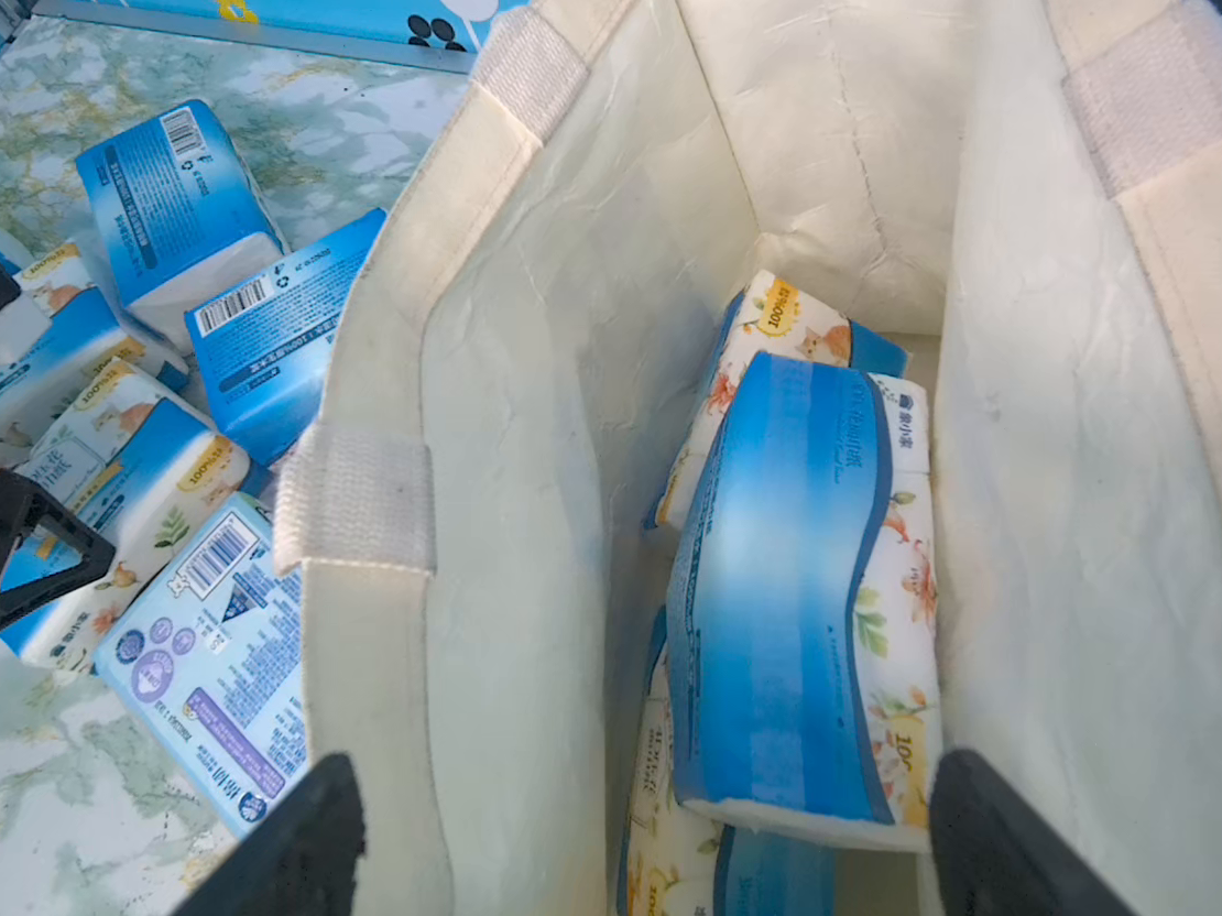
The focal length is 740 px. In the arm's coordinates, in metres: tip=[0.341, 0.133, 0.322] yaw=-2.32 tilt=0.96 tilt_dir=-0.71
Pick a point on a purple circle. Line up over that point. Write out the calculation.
Purple circle: pixel (157, 669)
Spot straight below the gripper: (663, 802)
Gap right in the picture ≈ -0.242 m
Gap up in the picture ≈ 0.049 m
Picture right, in the arm's axes = (cos(yaw), sin(yaw)) = (cos(-2.32), sin(-2.32)) = (-0.681, -0.732)
Picture up, in the arm's axes = (-sin(yaw), cos(yaw)) = (0.732, -0.681)
Move = gap right * picture right + gap up * picture up = -0.242 * (-0.681, -0.732) + 0.049 * (0.732, -0.681) = (0.201, 0.144) m
Goal = tip + move = (0.341, 0.133) + (0.201, 0.144) = (0.542, 0.277) m
Distance to move = sqrt(0.201^2 + 0.144^2) = 0.247 m
Lined up before the move (within 0.02 m)? 0.247 >= 0.02, so no
